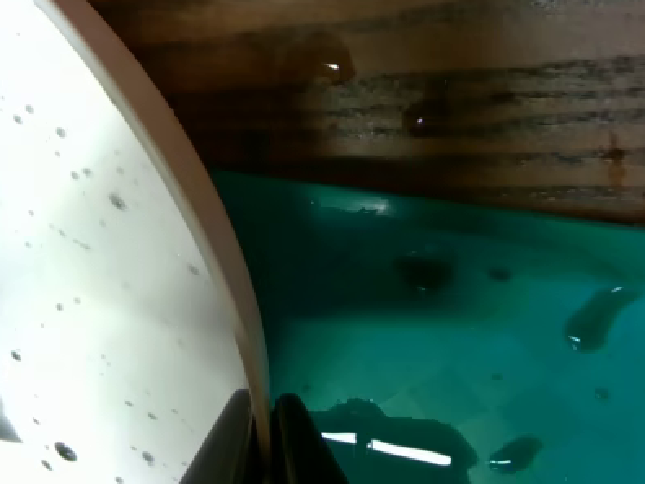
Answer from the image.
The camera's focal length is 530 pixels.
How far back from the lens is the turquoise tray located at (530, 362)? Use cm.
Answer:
11.0 centimeters or so.
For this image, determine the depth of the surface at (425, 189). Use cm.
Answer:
That's 10.7 centimeters.
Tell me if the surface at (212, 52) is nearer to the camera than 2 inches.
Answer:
no
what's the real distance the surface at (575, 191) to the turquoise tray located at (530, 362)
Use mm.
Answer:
approx 35 millimeters
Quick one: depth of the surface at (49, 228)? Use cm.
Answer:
I'd estimate 10.5 centimeters.
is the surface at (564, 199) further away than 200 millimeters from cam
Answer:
no
